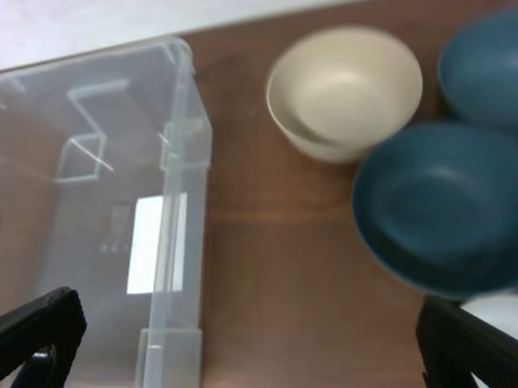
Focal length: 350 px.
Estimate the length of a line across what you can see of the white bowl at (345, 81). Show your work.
True span ≈ 16.4 cm
Edge pixels: (283, 130), (406, 47)
Span in pixels = √((406 − 283)² + (130 − 47)²) = 148 px
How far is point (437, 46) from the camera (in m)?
0.452
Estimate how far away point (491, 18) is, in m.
0.378
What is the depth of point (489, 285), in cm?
30.3
